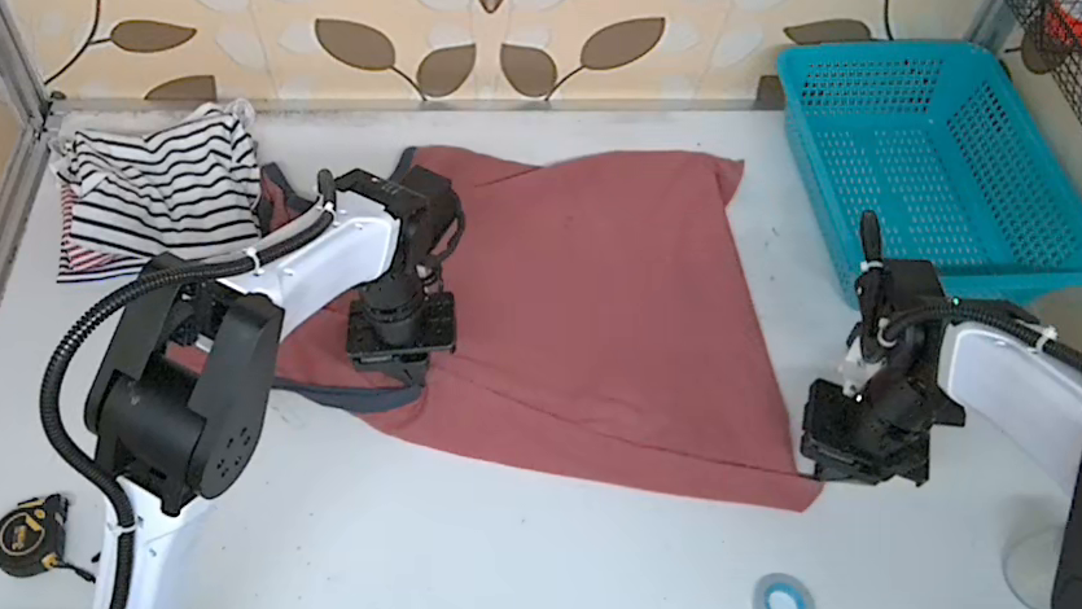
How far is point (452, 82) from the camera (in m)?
1.24
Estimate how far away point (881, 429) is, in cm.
76.6
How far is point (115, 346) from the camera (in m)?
0.58
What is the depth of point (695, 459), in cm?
91.6
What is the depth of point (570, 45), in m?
1.20
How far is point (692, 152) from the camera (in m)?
1.18
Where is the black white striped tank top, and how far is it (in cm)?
(145, 197), 105.0 cm
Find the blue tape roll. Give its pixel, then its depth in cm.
(784, 608), 84.2 cm
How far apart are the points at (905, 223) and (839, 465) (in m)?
0.42
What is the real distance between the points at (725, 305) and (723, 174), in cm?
18.4
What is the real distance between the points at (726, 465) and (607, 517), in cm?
12.8
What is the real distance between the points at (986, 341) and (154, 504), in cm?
54.0
